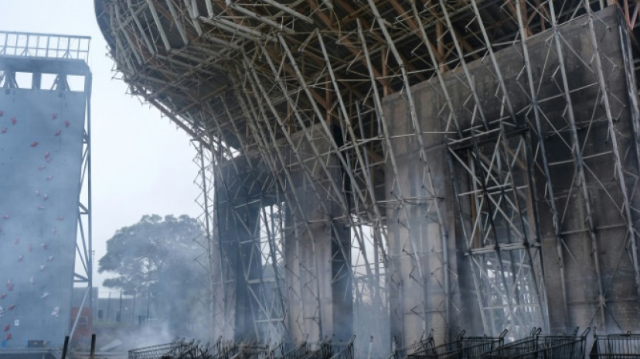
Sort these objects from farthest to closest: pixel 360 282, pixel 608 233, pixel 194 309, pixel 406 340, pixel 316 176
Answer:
pixel 194 309, pixel 360 282, pixel 316 176, pixel 406 340, pixel 608 233

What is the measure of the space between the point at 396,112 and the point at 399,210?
332 cm

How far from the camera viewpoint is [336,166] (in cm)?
2191

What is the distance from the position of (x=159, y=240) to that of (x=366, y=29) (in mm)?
41647

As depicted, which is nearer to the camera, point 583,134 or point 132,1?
point 583,134

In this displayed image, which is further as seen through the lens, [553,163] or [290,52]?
[290,52]

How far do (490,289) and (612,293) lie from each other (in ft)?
15.3

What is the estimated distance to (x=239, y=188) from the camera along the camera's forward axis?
26.1 m

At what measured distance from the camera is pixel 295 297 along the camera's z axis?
74.2 feet

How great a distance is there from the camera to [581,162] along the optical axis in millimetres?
14595

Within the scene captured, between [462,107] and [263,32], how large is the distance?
707cm

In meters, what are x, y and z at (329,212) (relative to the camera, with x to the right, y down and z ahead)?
(0.36, 1.22, 22.05)

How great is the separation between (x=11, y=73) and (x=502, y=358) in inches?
1453

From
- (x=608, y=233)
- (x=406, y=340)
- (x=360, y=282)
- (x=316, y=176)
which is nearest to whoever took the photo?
(x=608, y=233)

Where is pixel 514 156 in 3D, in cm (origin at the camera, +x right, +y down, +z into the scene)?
(531, -62, 1611)

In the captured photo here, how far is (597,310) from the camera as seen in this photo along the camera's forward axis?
13847 millimetres

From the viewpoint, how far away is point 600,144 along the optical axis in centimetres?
1468

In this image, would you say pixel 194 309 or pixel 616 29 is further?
pixel 194 309

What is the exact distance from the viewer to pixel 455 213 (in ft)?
57.4

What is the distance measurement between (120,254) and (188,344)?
4045 centimetres

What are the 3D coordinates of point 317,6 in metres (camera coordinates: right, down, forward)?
(-0.09, -5.47, 18.63)

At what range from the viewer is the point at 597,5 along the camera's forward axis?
63.5ft

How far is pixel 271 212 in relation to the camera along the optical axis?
964 inches
